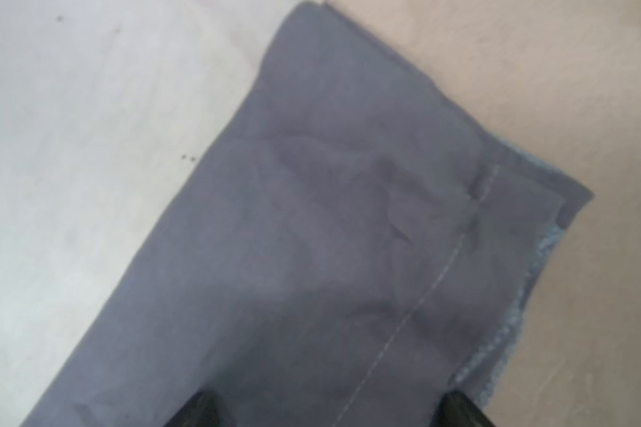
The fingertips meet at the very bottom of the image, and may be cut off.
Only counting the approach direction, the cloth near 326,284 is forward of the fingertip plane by 21 mm.
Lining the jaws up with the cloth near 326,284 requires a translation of 1 mm to the left and 29 mm up.
